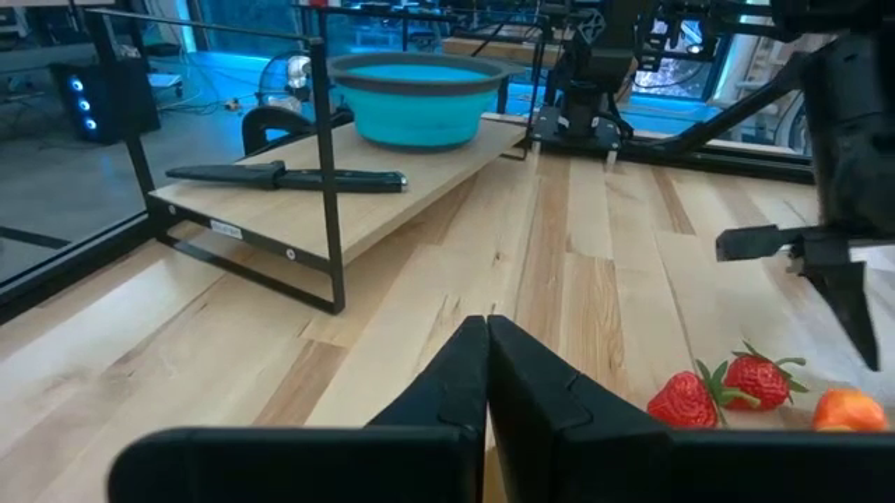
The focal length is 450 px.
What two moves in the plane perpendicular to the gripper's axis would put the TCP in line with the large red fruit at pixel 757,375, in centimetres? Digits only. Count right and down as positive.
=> (16.4, 9.6)
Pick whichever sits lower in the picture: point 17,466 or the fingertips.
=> Point 17,466
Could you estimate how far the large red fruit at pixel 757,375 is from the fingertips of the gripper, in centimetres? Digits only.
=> 22.5
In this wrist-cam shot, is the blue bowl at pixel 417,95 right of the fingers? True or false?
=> False
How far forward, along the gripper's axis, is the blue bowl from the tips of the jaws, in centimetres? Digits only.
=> 36.2
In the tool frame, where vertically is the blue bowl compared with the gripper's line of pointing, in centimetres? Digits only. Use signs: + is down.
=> -5.2
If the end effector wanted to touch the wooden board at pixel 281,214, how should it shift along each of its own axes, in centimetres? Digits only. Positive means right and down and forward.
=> (-14.3, 3.5, 24.7)
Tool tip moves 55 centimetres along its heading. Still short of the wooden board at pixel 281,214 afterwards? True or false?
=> False
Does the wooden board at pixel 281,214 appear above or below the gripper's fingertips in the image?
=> Above
